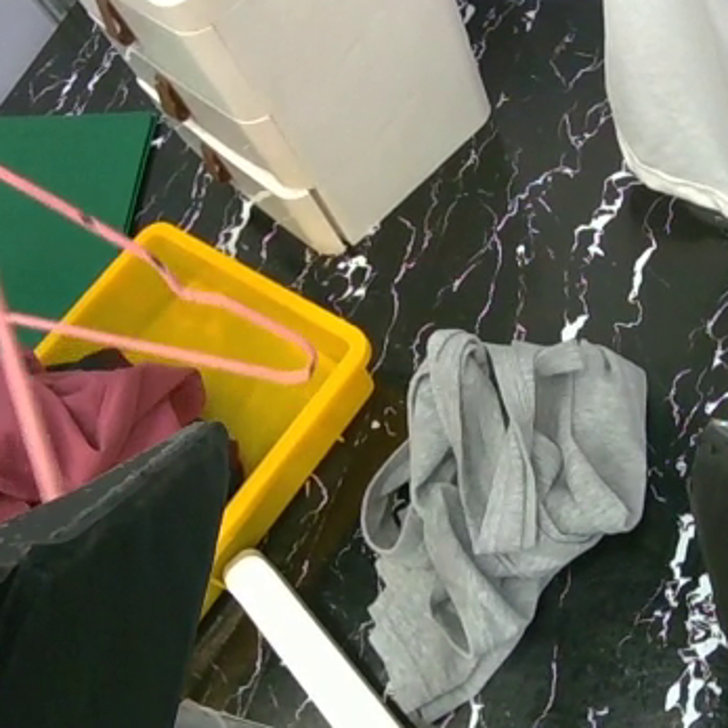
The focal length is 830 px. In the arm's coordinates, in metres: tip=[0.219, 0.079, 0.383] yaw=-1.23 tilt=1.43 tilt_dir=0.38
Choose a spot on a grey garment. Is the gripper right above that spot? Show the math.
Grey garment: at (521, 460)
Going straight down, the gripper lands at: (635, 712)
Offset right in the image: about -0.040 m
Offset up in the image: about 0.119 m
Image right, in the arm's axes = (cos(yaw), sin(yaw)) = (cos(-1.23), sin(-1.23)) = (0.334, -0.942)
Image up, in the arm's axes = (-sin(yaw), cos(yaw)) = (0.942, 0.334)
Move = offset right * image right + offset up * image up = -0.040 * (0.334, -0.942) + 0.119 * (0.942, 0.334) = (0.099, 0.077) m
New position = tip + move = (0.219, 0.079) + (0.099, 0.077) = (0.318, 0.156) m
Distance to move = sqrt(0.099^2 + 0.077^2) = 0.125 m
Lined up (within 0.02 m)? 0.125 >= 0.02, so no
